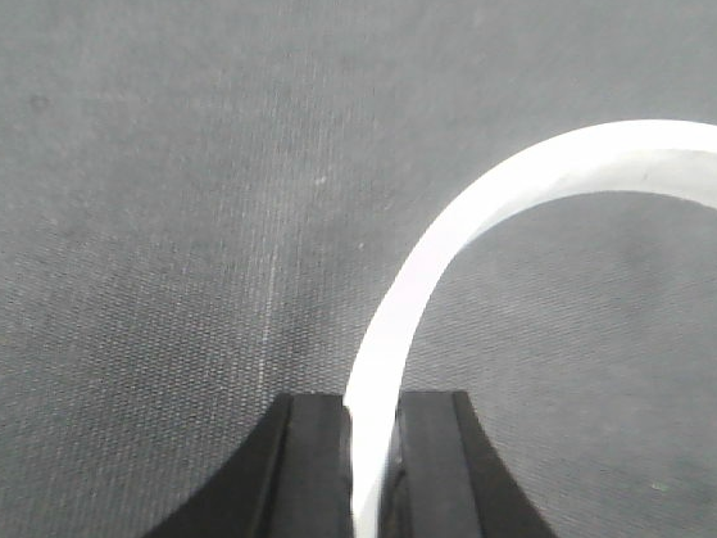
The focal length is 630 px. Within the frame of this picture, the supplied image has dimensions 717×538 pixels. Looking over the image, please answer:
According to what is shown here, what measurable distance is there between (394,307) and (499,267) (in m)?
0.148

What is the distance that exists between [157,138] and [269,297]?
3.57 inches

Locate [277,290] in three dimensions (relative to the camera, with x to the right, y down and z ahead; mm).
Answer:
(-31, 8, 247)

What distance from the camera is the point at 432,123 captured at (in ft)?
0.953

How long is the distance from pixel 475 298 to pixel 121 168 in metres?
0.156

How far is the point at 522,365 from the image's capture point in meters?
0.241

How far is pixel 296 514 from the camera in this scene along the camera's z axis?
0.085 metres

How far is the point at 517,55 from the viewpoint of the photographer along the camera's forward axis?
12.37 inches

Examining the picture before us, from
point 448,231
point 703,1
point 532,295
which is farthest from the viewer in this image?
point 703,1

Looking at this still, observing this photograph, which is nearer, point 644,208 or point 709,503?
point 709,503

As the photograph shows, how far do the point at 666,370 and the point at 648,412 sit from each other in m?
0.020

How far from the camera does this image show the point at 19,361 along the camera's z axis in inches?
8.95

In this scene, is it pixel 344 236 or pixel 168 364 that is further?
pixel 344 236

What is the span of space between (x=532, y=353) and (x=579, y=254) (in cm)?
5.0

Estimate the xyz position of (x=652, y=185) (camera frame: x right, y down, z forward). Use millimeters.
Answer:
(71, -20, 154)

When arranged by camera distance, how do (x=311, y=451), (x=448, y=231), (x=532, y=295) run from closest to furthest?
1. (x=311, y=451)
2. (x=448, y=231)
3. (x=532, y=295)

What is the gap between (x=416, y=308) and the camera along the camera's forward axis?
11.9cm

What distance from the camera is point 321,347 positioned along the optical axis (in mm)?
238

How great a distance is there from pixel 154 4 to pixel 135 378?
0.189 meters

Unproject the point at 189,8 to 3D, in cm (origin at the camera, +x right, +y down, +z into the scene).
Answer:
(-8.3, -12.8, 31.1)

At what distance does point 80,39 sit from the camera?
11.70 inches

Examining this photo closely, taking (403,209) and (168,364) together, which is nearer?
(168,364)

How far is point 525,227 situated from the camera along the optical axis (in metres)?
0.268
